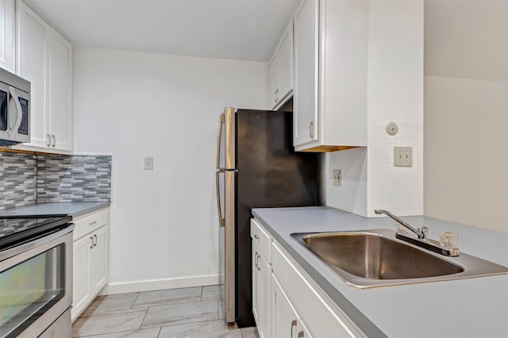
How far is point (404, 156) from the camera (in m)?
1.514
